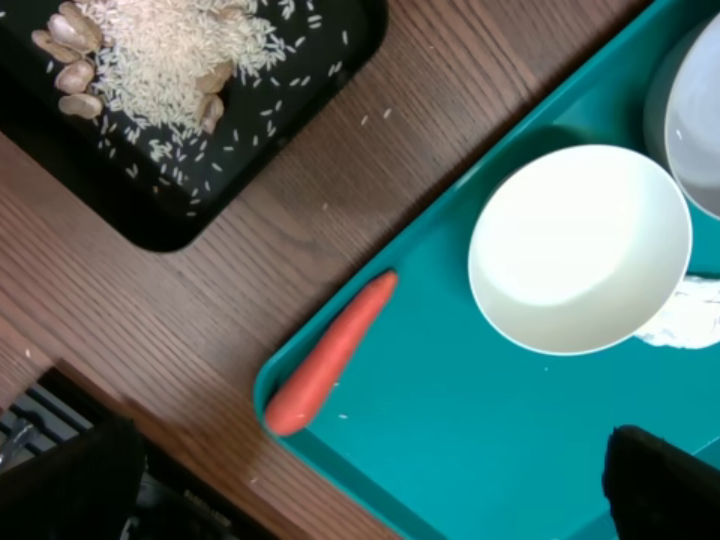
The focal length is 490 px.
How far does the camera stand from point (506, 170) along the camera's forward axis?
28.8cm

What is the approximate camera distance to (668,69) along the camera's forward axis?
0.250 m

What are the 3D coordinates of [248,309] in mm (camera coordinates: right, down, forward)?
(-75, 27, 331)

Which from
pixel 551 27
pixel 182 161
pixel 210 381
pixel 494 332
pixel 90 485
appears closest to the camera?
pixel 90 485

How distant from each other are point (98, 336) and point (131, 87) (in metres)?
0.170

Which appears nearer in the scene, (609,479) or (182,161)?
(609,479)

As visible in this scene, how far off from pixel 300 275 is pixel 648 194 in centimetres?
21.0

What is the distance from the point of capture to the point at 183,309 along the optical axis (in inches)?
13.07

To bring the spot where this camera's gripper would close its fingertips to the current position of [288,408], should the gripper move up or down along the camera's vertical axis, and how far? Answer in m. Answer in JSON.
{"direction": "down", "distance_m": 0.057}

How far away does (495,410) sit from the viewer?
1.149 ft

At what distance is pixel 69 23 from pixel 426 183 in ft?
0.702

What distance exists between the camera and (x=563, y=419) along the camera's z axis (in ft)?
1.152

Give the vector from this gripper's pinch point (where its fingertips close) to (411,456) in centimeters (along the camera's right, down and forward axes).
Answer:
(3.7, 10.8, 27.3)

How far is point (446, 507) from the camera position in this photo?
38.5 centimetres

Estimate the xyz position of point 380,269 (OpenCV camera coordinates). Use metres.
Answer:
(0.013, 0.000, 0.307)

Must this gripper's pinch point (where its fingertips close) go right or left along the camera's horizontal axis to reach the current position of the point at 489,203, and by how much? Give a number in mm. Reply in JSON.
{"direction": "right", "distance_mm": 65}

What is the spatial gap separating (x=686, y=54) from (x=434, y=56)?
4.96 inches

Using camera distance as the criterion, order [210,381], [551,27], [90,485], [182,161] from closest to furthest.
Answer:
1. [90,485]
2. [551,27]
3. [182,161]
4. [210,381]

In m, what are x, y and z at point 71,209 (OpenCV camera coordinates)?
(-0.180, -0.038, 0.308)

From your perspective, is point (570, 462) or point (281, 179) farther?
point (570, 462)

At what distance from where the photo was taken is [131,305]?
332 millimetres

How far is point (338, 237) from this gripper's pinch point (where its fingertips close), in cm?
22.3

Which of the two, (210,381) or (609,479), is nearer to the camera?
(609,479)

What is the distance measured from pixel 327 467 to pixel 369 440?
1.43 inches

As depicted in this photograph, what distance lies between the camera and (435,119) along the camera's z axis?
0.283 metres

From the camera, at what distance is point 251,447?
37.2cm

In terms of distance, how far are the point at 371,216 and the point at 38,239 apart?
0.701 feet
